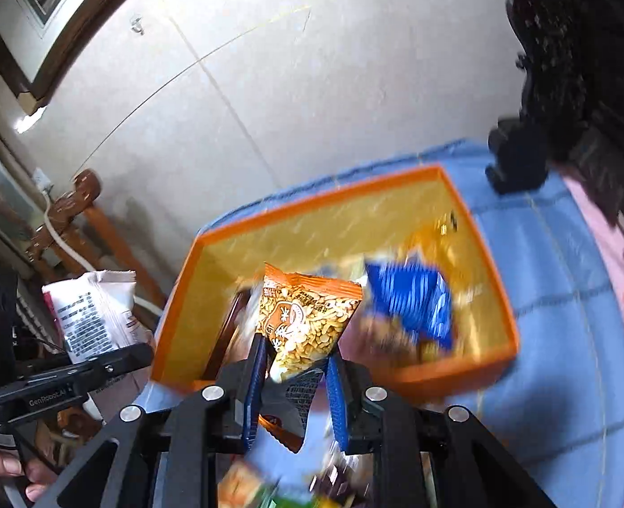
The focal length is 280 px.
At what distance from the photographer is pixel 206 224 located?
620mm

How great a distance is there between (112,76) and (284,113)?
1.154 feet

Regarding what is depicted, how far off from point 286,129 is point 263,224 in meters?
0.189

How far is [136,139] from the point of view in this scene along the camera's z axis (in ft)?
1.464

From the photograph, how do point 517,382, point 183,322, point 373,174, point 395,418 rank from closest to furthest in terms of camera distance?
point 395,418
point 517,382
point 183,322
point 373,174

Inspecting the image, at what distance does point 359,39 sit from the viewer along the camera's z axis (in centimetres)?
30.2

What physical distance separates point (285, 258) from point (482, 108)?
0.403 m

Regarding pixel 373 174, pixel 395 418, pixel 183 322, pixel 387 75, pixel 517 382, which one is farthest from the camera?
pixel 373 174

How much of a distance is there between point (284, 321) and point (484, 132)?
46.2 cm

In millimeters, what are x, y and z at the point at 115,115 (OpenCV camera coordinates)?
(-389, -290, 400)

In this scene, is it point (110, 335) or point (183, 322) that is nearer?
point (110, 335)

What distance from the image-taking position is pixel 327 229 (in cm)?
35.5

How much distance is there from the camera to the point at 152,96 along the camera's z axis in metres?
0.378

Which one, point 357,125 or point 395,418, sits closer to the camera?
point 395,418

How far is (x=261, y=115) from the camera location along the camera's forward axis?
41.2cm

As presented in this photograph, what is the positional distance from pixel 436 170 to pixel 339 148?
0.212m

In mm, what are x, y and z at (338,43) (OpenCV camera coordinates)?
(43, -302, 311)

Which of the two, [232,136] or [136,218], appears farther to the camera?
[136,218]

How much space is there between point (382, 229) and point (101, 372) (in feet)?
1.096

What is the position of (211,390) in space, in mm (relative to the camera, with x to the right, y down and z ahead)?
(-32, 44, 77)

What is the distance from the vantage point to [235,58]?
335mm

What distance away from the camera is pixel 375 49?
309 millimetres

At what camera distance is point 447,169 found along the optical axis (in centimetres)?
41.6
